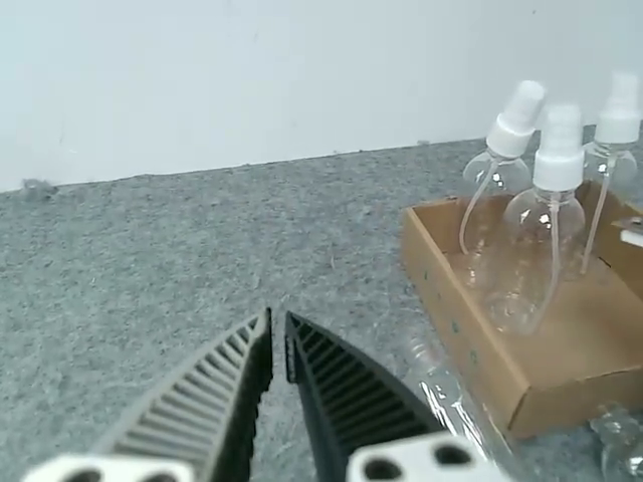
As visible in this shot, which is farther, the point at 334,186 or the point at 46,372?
the point at 334,186

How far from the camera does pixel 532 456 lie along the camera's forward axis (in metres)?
0.279

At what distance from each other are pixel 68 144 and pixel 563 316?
574 millimetres

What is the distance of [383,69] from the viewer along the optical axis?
54.4cm

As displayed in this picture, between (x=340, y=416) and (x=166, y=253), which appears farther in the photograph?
(x=166, y=253)

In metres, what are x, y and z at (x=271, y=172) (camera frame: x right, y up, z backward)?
(-0.060, 0.092, -0.569)

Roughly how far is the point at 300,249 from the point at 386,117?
0.763 feet

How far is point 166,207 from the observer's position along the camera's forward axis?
0.525m

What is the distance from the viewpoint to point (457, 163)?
1.834 ft

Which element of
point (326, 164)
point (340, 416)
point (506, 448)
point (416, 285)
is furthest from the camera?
point (326, 164)

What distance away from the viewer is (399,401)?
9.0 centimetres

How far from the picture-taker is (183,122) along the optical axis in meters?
0.557

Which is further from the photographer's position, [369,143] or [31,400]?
[369,143]

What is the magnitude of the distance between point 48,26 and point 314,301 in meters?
0.405

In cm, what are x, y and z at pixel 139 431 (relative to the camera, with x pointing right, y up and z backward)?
(-3.3, -3.3, -8.2)

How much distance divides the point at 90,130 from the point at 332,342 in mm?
547

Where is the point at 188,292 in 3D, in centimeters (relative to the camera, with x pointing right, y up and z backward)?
(-12.3, -4.4, -42.4)

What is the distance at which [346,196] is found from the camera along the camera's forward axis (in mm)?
520

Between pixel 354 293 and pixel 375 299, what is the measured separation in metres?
0.020

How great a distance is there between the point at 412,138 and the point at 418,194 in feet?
0.402

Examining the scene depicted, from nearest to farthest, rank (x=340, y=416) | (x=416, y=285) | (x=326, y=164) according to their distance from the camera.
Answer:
(x=340, y=416), (x=416, y=285), (x=326, y=164)

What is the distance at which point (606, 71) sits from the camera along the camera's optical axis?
580mm

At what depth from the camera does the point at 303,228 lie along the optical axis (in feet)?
1.596
